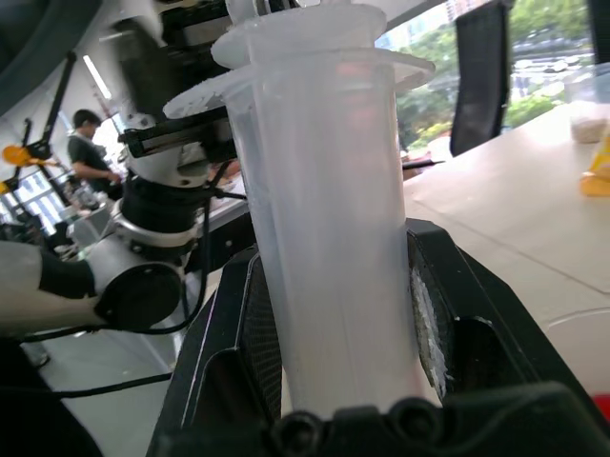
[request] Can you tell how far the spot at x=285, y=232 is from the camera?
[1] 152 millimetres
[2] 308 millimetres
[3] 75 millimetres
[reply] 3
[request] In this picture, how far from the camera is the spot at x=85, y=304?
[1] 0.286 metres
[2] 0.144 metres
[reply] 1
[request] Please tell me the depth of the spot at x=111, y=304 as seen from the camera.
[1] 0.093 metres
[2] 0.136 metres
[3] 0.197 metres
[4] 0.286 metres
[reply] 4
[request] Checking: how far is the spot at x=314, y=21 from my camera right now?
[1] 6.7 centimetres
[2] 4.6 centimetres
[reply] 1
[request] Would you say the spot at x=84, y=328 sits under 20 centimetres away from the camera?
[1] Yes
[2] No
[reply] 2
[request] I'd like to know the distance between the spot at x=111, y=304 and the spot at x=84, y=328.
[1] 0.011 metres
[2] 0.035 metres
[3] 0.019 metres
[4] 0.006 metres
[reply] 2
